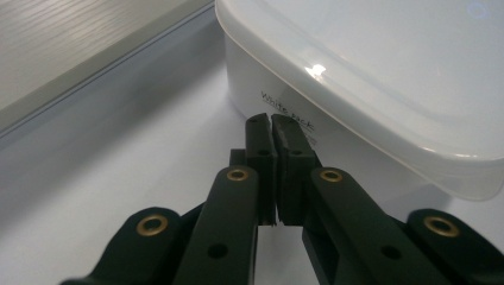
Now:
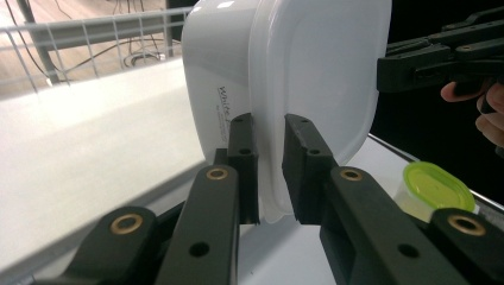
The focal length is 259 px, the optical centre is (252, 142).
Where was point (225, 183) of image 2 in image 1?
on the gripper
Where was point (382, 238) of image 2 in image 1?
on the gripper
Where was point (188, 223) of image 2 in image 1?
on the gripper
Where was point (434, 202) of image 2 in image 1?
out of view
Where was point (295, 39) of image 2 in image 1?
out of view
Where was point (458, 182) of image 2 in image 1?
out of view
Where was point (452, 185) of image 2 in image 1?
out of view
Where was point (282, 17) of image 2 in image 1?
out of view
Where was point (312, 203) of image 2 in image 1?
on the gripper
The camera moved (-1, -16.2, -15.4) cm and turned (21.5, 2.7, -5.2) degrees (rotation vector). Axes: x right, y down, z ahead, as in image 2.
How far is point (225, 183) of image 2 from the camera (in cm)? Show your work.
Same point in image 1: it moves with the camera, so can't triangulate
Depth by eye ≈ 7.0 cm
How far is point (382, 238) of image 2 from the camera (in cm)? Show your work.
Same point in image 1: it moves with the camera, so can't triangulate
Depth by eye ≈ 5.2 cm
